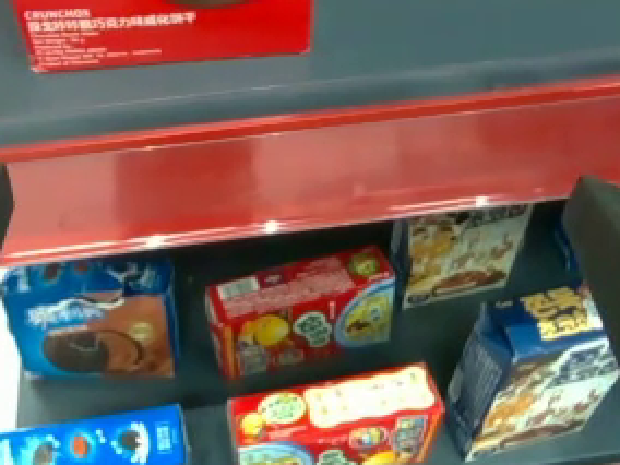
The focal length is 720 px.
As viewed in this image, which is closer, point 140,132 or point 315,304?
point 140,132

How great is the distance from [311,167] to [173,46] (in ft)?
0.198

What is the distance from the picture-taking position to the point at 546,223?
0.706 metres

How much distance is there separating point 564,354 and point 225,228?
317 mm

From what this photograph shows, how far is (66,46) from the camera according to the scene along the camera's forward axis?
0.227 m

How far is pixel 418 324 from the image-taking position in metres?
0.650

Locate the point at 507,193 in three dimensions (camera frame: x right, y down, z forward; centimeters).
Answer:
(6.8, -1.4, 26.0)

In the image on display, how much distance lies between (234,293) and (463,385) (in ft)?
0.606

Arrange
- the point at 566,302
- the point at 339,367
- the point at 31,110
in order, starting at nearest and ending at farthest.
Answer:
the point at 31,110 → the point at 566,302 → the point at 339,367

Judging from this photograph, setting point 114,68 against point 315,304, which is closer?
point 114,68

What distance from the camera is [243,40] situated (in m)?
0.235

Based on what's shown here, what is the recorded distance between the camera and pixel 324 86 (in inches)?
9.18

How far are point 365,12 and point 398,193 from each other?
0.069 meters

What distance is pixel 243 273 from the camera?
1.920 ft

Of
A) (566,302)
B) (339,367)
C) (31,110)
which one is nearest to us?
(31,110)

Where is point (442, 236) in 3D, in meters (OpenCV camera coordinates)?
(0.106, 0.004, 0.602)

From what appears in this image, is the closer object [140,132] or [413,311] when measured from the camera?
[140,132]

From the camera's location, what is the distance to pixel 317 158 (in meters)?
0.235

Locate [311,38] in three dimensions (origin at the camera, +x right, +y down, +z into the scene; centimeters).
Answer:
(0.0, -6.8, 25.0)

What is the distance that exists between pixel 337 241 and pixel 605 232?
1.588 feet

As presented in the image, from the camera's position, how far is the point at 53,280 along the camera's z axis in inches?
20.90

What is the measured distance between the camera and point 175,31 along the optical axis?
0.749ft

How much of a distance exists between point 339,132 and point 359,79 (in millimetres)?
19
